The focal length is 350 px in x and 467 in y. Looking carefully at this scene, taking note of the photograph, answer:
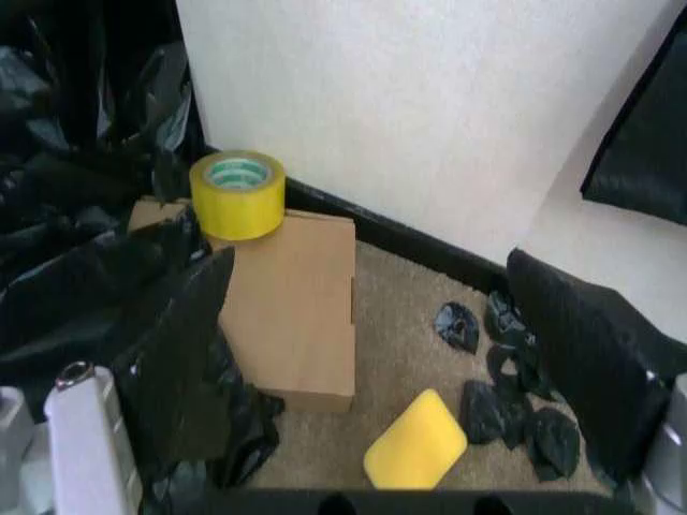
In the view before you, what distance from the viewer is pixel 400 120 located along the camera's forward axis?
0.40 meters

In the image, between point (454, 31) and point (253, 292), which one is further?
point (253, 292)

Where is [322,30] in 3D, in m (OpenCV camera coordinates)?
(-0.022, -0.178, 0.361)

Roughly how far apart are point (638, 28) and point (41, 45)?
0.49 m

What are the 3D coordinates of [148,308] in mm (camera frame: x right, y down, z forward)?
(-50, 10, 89)

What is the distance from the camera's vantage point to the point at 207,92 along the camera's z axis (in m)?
0.46

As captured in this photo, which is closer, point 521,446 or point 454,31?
point 454,31

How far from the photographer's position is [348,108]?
1.340ft

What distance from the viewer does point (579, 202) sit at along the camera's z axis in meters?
0.39

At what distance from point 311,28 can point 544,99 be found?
23.7cm

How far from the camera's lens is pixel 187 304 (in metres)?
0.10

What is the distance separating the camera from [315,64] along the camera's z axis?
0.39m

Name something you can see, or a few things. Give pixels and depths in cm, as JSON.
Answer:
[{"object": "yellow tape roll", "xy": [237, 193], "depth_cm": 41.0}, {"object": "yellow sponge", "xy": [415, 454], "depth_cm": 40.2}, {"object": "cardboard box", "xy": [295, 295], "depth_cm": 43.1}]

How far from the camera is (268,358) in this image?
1.294 feet

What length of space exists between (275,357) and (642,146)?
37.8cm

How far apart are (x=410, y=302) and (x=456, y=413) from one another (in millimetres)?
129

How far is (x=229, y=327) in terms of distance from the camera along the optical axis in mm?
403

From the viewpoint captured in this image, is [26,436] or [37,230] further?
[37,230]
